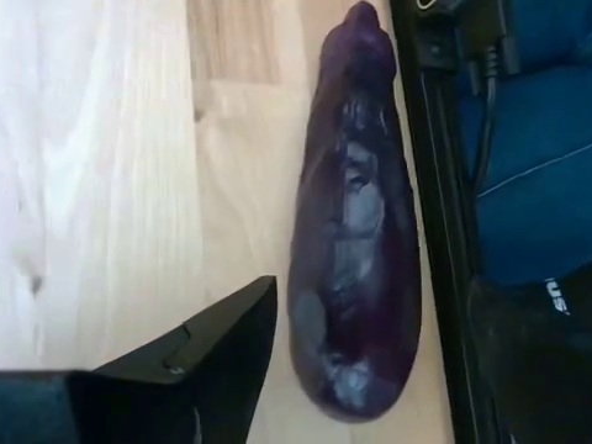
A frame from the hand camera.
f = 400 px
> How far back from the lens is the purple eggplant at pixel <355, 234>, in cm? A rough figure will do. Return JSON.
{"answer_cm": 13}
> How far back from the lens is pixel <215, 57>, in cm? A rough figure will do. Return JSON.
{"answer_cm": 15}
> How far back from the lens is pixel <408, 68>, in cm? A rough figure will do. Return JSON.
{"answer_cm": 18}
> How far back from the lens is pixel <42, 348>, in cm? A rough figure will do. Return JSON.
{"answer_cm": 12}
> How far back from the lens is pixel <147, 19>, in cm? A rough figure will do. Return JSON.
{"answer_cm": 15}
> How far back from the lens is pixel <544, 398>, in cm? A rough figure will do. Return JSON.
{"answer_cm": 7}
